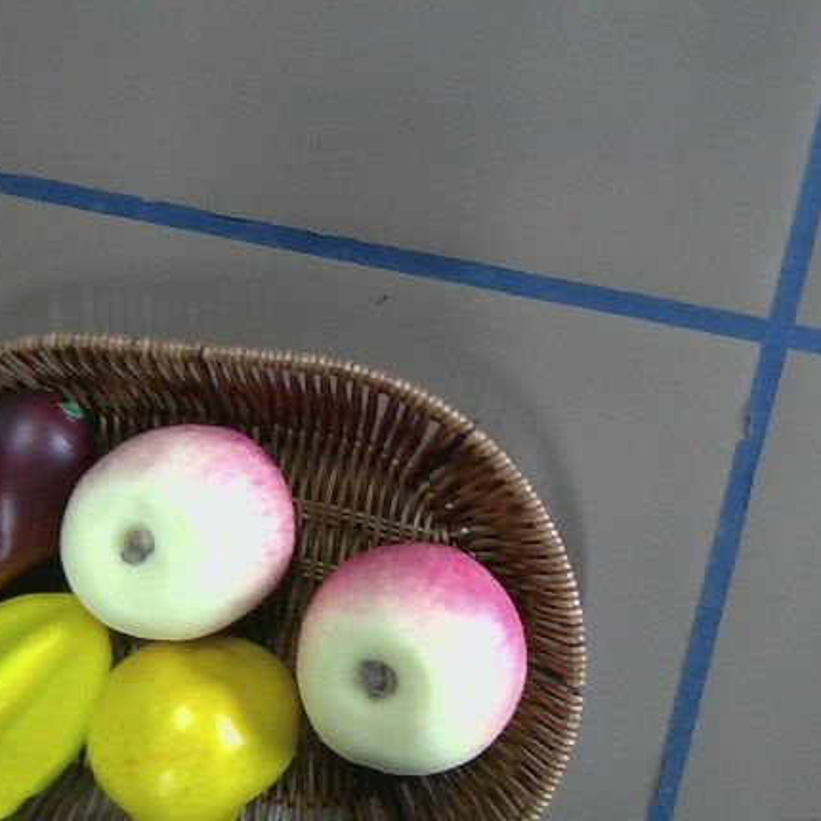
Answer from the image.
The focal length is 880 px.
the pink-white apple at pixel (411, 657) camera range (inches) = 10.6
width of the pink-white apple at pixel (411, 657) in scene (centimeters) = 7.4
